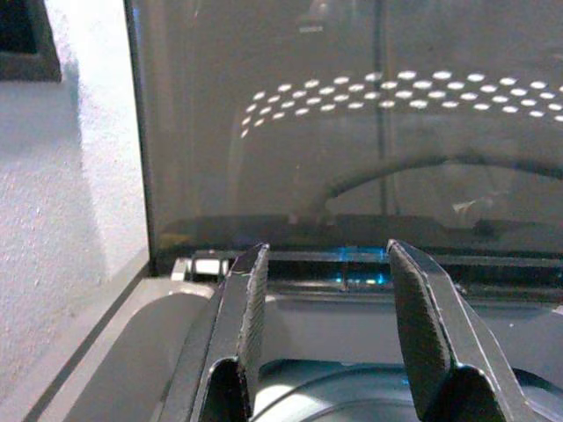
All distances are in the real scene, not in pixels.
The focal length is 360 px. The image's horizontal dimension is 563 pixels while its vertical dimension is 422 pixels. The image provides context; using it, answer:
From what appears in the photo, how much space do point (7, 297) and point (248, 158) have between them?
0.270 metres

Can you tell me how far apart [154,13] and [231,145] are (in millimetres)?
95

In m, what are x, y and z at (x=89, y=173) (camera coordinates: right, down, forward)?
(-0.229, -0.041, 0.419)

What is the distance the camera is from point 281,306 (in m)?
0.276

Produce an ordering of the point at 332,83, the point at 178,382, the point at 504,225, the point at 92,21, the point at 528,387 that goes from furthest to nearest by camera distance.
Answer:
the point at 92,21
the point at 528,387
the point at 504,225
the point at 332,83
the point at 178,382

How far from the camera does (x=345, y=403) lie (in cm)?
36.5

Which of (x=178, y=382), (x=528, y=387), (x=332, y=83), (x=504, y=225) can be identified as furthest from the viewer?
(x=528, y=387)

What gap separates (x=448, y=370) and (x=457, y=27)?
0.222 meters

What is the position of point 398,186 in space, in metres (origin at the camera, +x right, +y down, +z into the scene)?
(0.084, -0.016, 0.265)

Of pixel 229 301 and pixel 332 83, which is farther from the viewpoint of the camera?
pixel 332 83

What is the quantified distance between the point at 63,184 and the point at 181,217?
197 mm

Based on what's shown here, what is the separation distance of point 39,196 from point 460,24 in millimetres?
391

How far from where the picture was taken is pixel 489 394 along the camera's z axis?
6.2 centimetres

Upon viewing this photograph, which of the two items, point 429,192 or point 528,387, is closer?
point 429,192

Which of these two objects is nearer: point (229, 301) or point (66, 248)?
point (229, 301)

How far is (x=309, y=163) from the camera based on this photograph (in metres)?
0.261

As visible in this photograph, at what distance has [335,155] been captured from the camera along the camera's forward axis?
258 mm

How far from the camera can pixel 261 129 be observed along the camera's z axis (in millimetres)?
252

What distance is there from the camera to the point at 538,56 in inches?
8.88

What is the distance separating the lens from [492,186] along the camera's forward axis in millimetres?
262

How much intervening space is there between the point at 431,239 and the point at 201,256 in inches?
7.04

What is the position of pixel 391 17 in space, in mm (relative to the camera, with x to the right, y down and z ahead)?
(65, -118, 220)

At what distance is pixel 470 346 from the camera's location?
6.8cm
